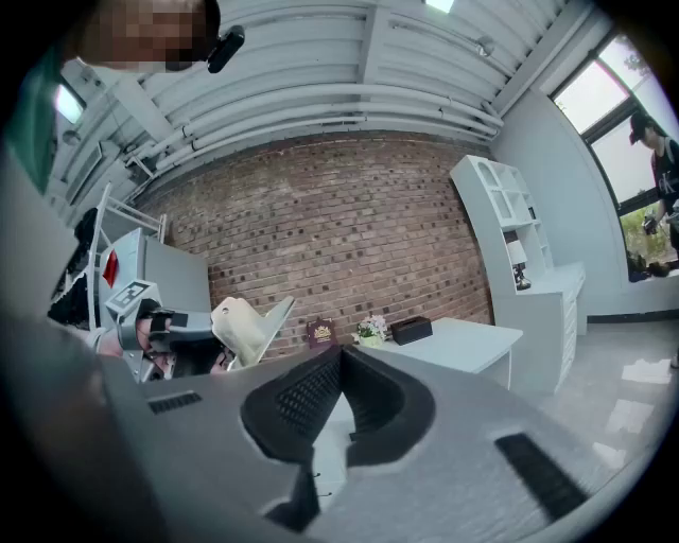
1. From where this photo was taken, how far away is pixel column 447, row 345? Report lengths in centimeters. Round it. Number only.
62
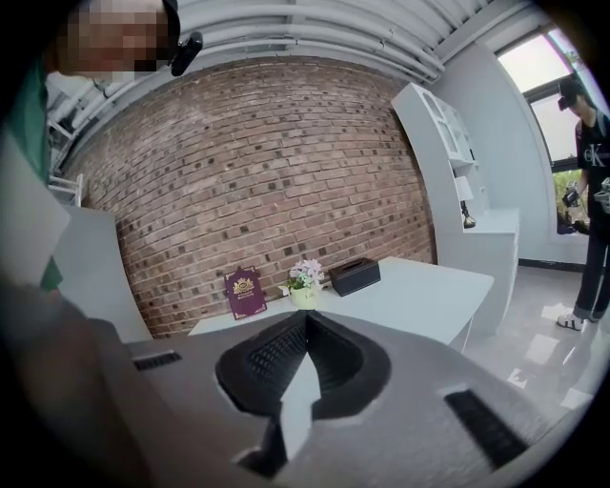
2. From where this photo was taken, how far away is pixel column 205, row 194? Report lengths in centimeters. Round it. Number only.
64
